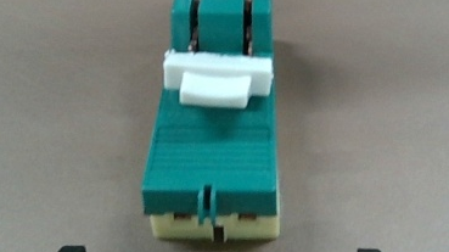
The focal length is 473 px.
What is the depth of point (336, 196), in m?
0.179
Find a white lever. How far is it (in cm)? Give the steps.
Position in the image: (213, 78)
Opposite edges: (165, 77), (272, 83)
Span in pixels = √((272 - 165)² + (83 - 77)²) = 107 px
Physical span ≈ 3.8 cm
Distance = focal length · physical span / span in pixels = 473 · 3.8 / 107 = 16.8 cm
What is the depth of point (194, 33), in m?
0.196
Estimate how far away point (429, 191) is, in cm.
18.0
